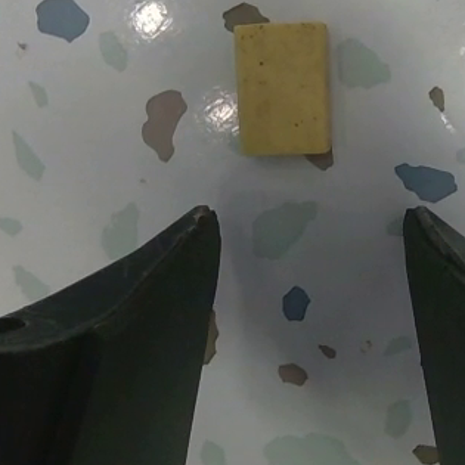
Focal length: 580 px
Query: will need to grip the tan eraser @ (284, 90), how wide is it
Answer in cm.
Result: around 2.2 cm
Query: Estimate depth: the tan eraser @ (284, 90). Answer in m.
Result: around 0.143 m
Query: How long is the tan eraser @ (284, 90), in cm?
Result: around 3.2 cm
